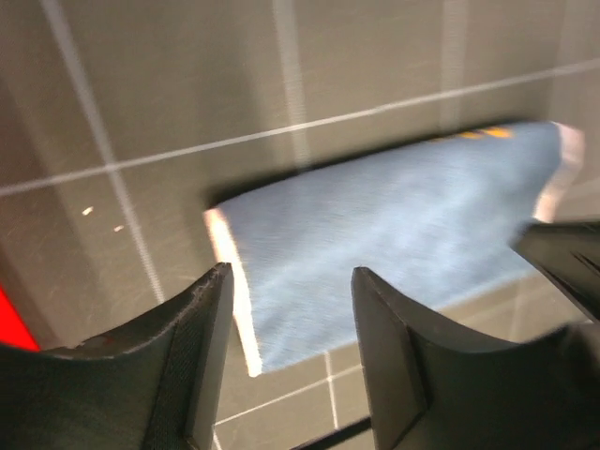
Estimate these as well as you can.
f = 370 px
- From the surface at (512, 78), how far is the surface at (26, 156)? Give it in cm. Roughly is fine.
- ~30 centimeters
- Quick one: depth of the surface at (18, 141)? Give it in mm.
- ~171 millimeters
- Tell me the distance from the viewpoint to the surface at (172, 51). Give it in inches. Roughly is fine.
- ~7 inches
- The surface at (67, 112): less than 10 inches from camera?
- yes
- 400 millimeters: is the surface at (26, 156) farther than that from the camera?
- no
